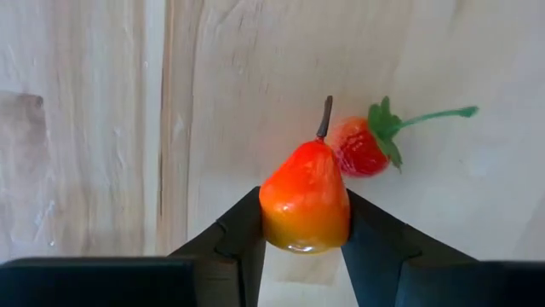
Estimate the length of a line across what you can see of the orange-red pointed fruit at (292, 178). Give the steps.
True size ≈ 2.5 cm
Edge pixels: (263, 184), (340, 171)
Apparent size = √((340 - 263)² + (184 - 171)²) = 78 px
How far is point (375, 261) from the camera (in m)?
0.07
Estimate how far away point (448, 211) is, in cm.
13.0
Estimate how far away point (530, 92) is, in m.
0.11
